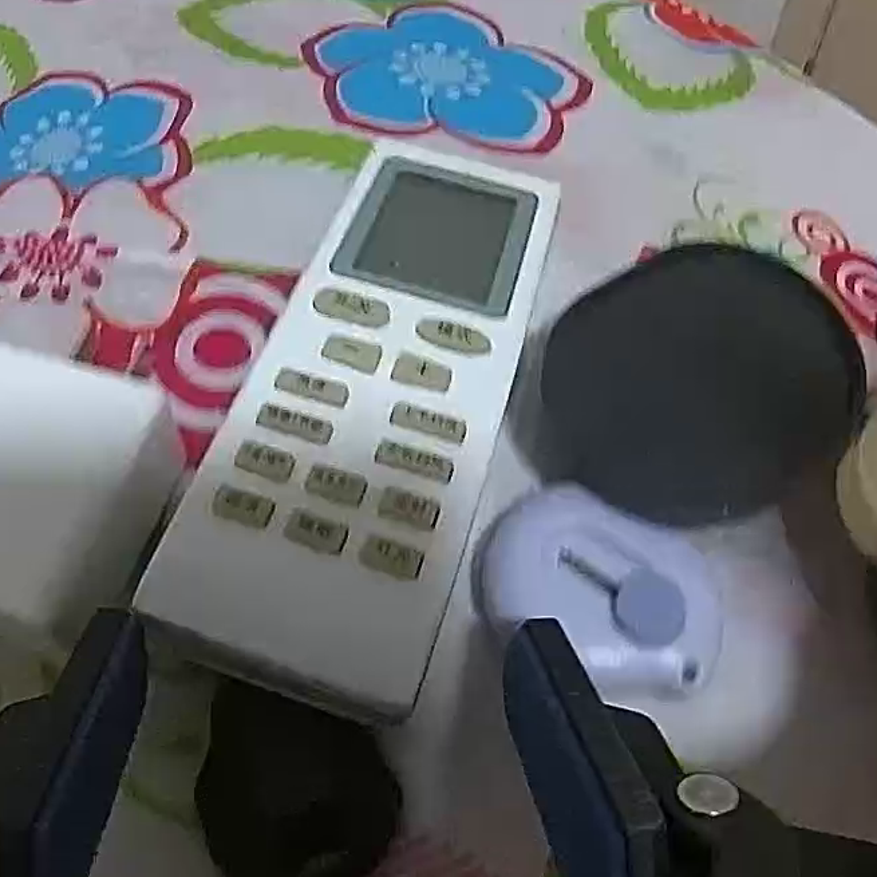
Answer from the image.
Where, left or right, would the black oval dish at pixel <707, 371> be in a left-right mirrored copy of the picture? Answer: left
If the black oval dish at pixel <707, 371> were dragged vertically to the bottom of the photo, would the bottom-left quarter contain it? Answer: no
